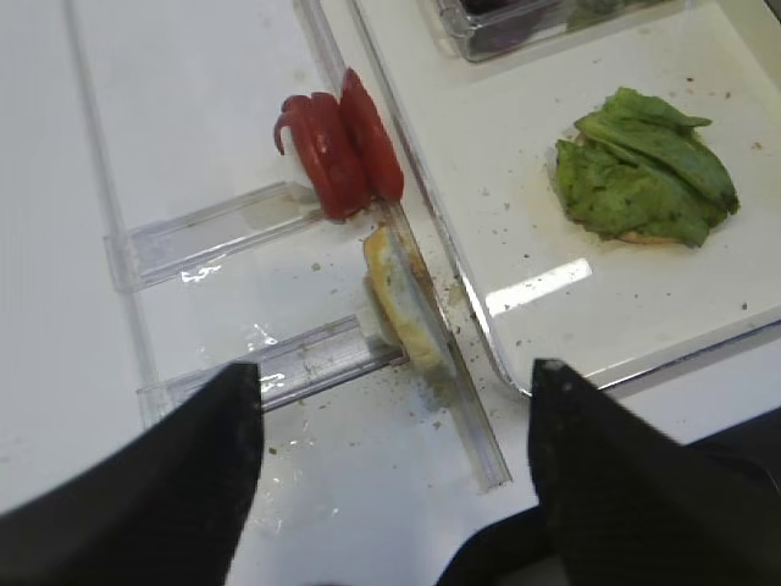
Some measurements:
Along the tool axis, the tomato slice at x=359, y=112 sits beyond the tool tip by 9.6 inches.
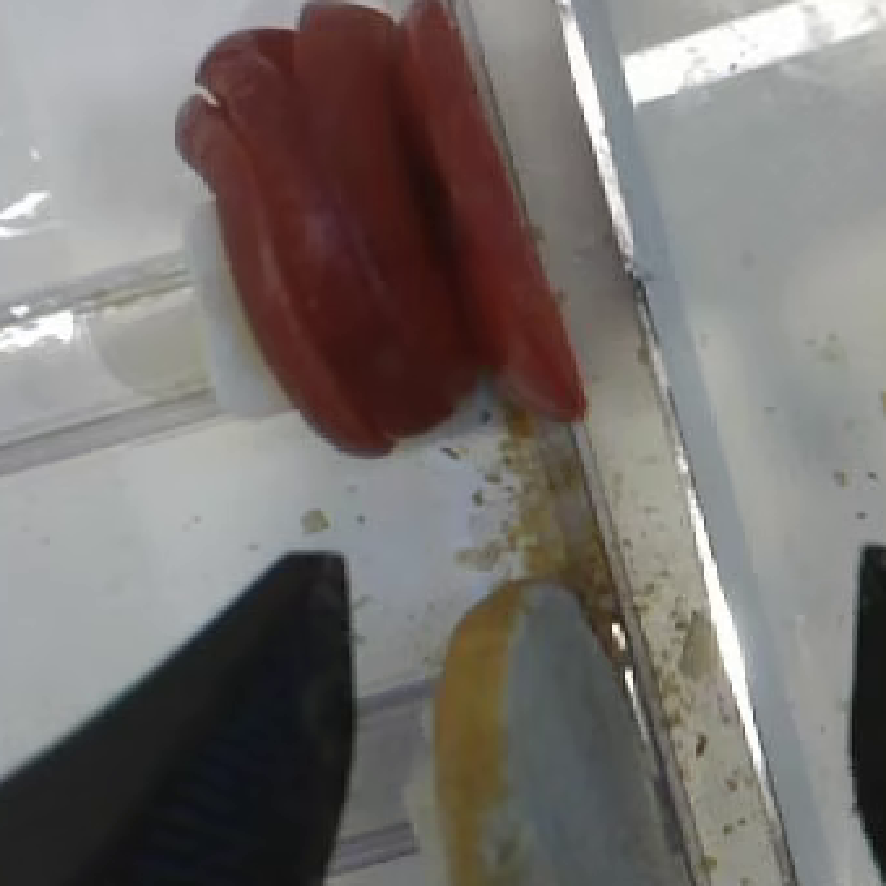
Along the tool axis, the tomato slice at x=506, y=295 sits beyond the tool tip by 3.9 inches.
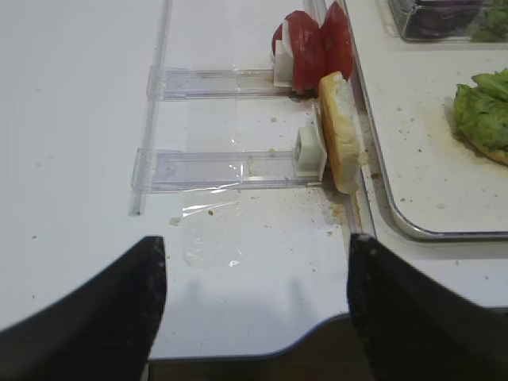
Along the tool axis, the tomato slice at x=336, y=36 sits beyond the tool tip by 10.1 inches.
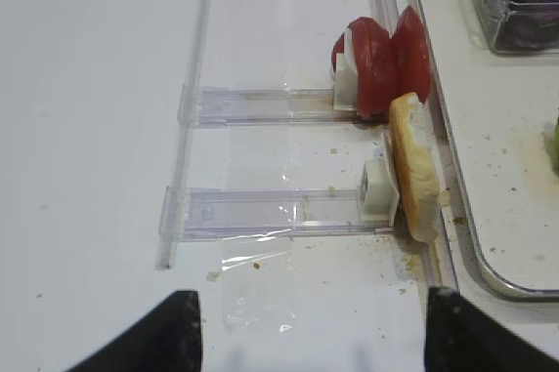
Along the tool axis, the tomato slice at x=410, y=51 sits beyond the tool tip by 10.0 inches.
